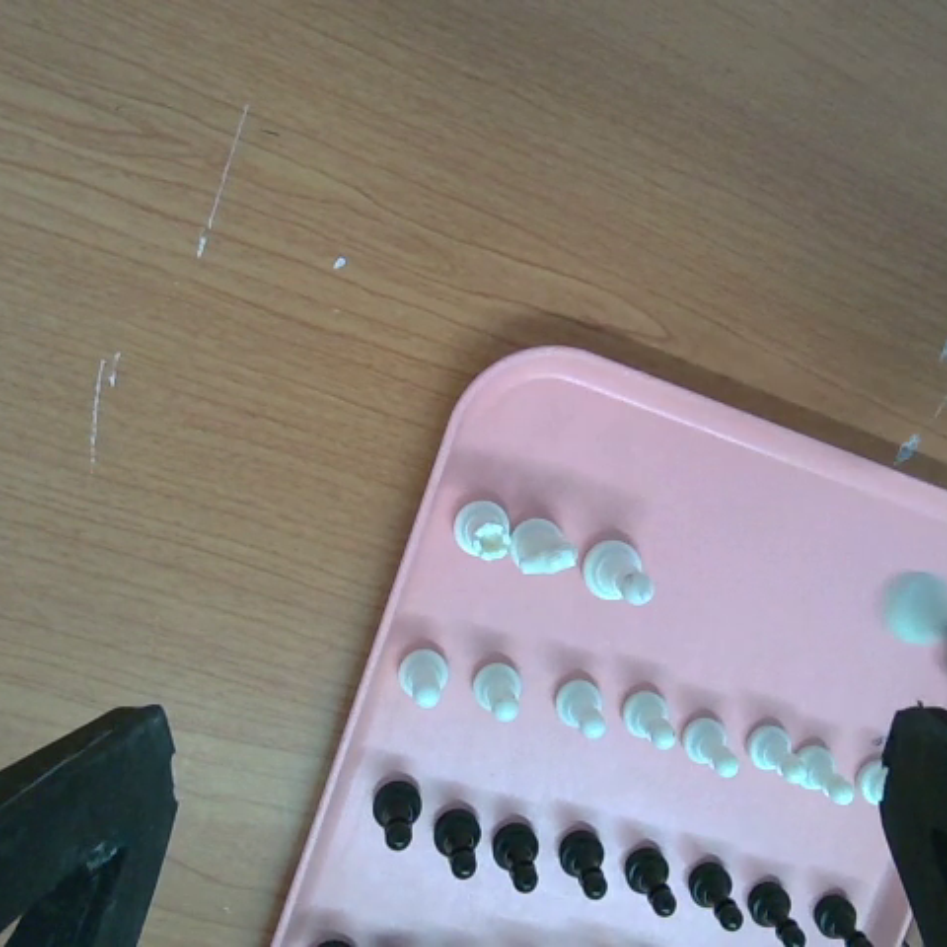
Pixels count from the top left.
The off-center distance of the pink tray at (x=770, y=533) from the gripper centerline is eight centimetres to the right.
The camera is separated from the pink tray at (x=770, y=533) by twenty-seven centimetres.
